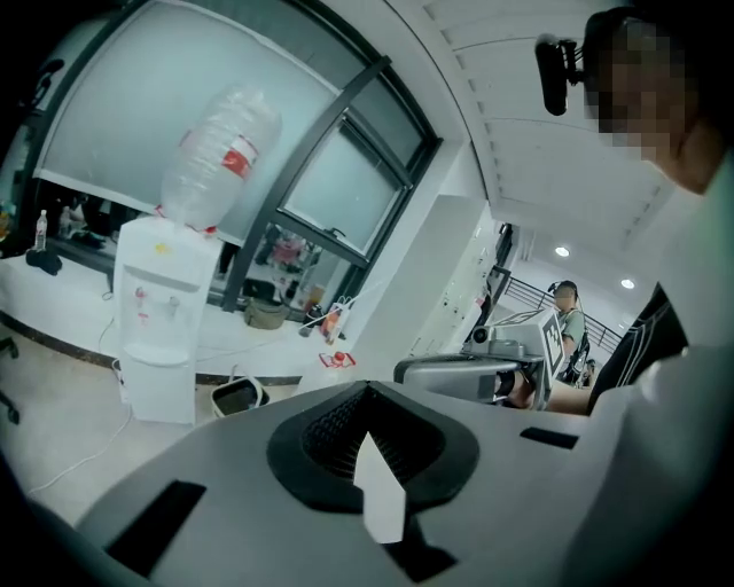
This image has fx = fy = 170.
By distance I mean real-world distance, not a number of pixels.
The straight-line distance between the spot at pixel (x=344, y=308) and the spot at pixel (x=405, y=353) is 0.5 m.
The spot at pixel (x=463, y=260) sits 1.0 m from the camera.
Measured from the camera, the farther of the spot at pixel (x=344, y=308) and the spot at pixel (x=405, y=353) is the spot at pixel (x=344, y=308).
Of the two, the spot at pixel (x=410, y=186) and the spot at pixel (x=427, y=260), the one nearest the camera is the spot at pixel (x=427, y=260).
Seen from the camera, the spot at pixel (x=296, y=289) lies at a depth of 1.4 m.
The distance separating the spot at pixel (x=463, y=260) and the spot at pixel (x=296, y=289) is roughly 1.3 m.
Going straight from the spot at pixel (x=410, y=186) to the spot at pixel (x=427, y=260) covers 0.7 m.
